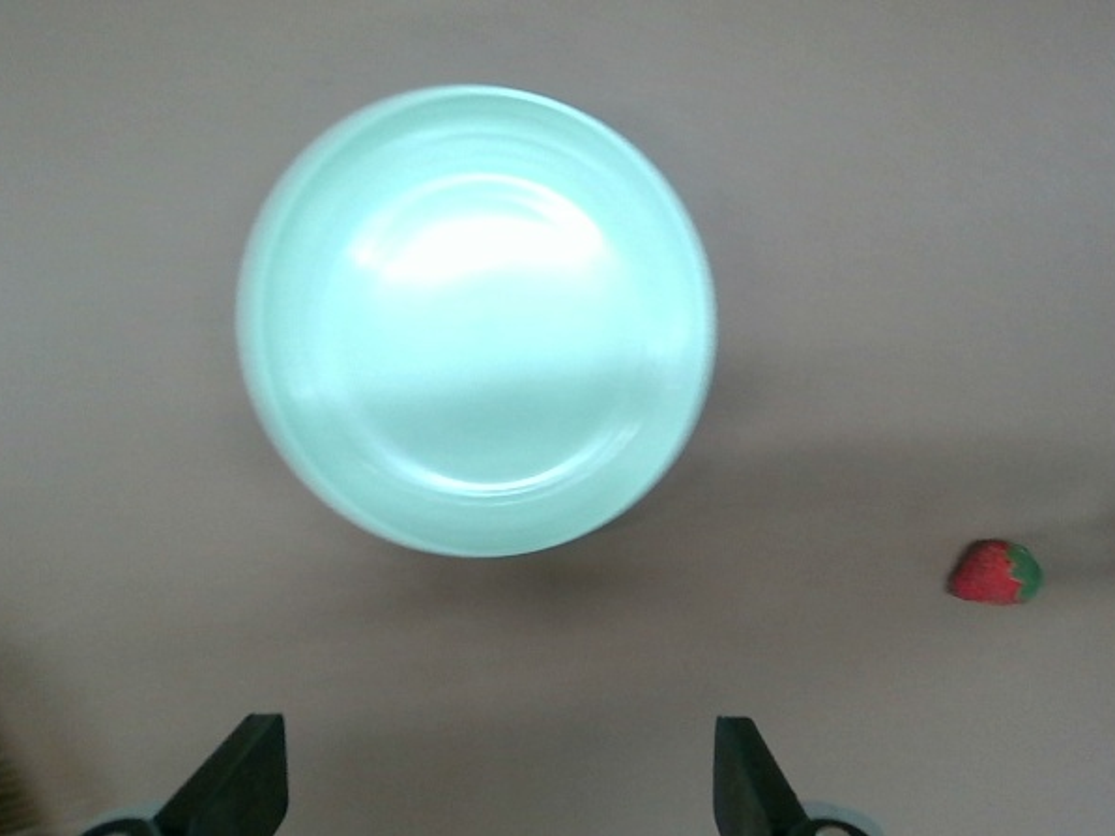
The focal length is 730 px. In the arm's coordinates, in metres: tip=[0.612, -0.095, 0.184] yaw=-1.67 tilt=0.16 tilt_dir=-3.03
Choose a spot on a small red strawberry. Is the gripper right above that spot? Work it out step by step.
Small red strawberry: pixel (998, 571)
Where the gripper would land: (512, 499)
Error right in the picture ≈ 0.232 m
Error up in the picture ≈ -0.042 m
Picture right, in the arm's axes = (cos(yaw), sin(yaw)) = (cos(-1.67), sin(-1.67)) = (-0.099, -0.995)
Picture up, in the arm's axes = (-sin(yaw), cos(yaw)) = (0.995, -0.099)
Move = error right × picture right + error up × picture up = 0.232 × (-0.099, -0.995) + (-0.042) × (0.995, -0.099) = (-0.065, -0.227) m
Target = tip + move = (0.612, -0.095) + (-0.065, -0.227) = (0.547, -0.322) m
Distance to move = √((-0.065)² + (-0.227)²) = 0.236 m
Lined up (within 0.02 m)? 0.236 ≥ 0.02, so no
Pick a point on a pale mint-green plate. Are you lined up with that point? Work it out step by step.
Pale mint-green plate: pixel (477, 288)
Where the gripper would land: (512, 499)
Error right in the picture ≈ -0.012 m
Error up in the picture ≈ 0.095 m
Picture right, in the arm's axes = (cos(yaw), sin(yaw)) = (cos(-1.67), sin(-1.67)) = (-0.099, -0.995)
Picture up, in the arm's axes = (-sin(yaw), cos(yaw)) = (0.995, -0.099)
Move = error right × picture right + error up × picture up = -0.012 × (-0.099, -0.995) + 0.095 × (0.995, -0.099) = (0.096, 0.003) m
Target = tip + move = (0.612, -0.095) + (0.096, 0.003) = (0.708, -0.092) m
Distance to move = √(0.096² + 0.003²) = 0.096 m
Lined up (within 0.02 m)? 0.096 ≥ 0.02, so no
